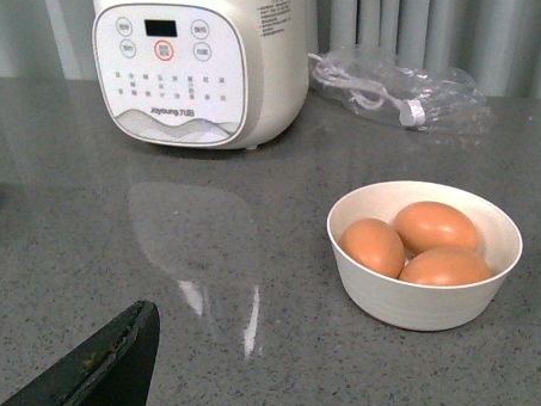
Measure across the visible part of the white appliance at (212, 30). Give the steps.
Real size ~ 20.3 cm
Edges: (93, 33), (304, 29)
Apparent size = sqrt((304 - 93)**2 + (33 - 29)**2) = 211 px
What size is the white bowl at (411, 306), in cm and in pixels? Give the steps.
Real size ~ 10.7 cm
Edges: (334, 256), (520, 256)
Apparent size = 520 - 334 = 186 px
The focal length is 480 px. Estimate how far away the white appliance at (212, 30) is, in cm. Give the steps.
Distance = focal length * real size / apparent size = 480 * 20.3 / 211 = 46.2 cm
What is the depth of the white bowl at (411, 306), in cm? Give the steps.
Distance = focal length * real size / apparent size = 480 * 10.7 / 186 = 27.6 cm
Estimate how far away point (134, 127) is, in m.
0.471
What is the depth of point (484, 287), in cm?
25.5
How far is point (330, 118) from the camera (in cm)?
59.5
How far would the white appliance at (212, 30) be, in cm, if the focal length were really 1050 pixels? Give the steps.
Distance = focal length * real size / apparent size = 1050 * 20.3 / 211 = 101.0 cm
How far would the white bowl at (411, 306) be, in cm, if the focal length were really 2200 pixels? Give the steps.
Distance = focal length * real size / apparent size = 2200 * 10.7 / 186 = 126.6 cm
